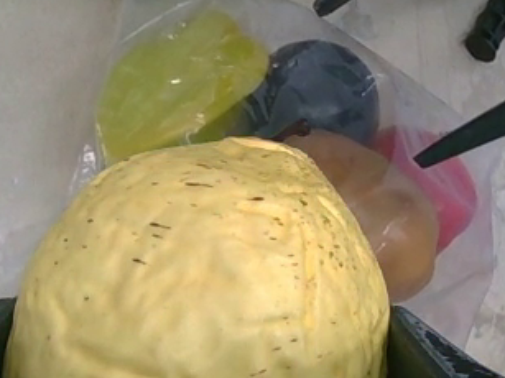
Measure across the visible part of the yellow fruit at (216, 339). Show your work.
Real size ≈ 6.4 cm
Edges: (20, 296), (382, 376)
Size in the image = √((382 - 20)² + (376 - 296)²) = 371 px
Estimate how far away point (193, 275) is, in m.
0.112
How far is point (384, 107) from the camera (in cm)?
36.7
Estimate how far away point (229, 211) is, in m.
0.120
